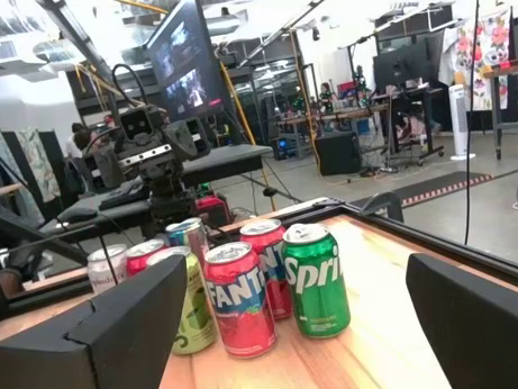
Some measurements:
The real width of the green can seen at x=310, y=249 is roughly 5.8 centimeters.
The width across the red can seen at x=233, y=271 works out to 6.1 centimeters.
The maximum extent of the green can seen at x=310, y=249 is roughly 12.7 centimeters.
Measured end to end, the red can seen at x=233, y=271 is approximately 12.8 centimeters.
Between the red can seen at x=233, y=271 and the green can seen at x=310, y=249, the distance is 8.5 centimeters.
